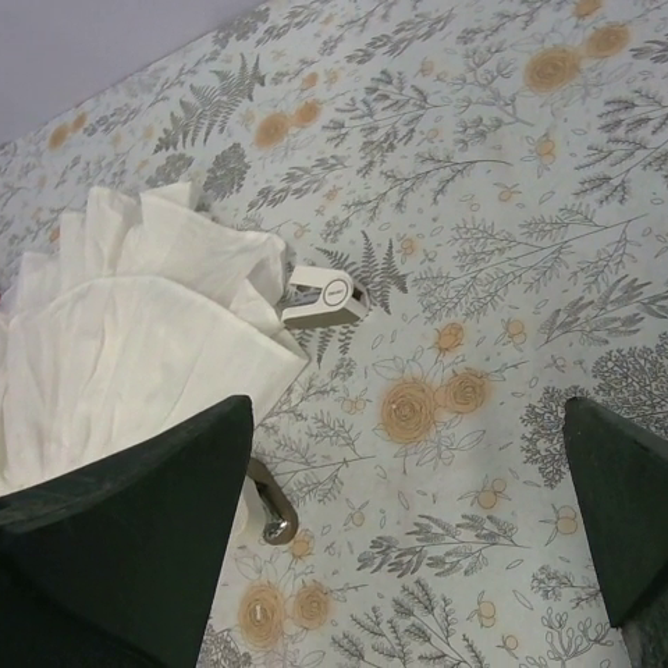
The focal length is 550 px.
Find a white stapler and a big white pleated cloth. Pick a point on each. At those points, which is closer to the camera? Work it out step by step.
White stapler: at (329, 299), depth: about 38.2 cm
Big white pleated cloth: at (121, 333), depth: about 46.4 cm
Depths: 38.2 < 46.4
Closer to the camera: white stapler
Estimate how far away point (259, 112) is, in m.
0.53
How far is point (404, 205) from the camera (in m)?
0.41
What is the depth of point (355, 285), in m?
0.39
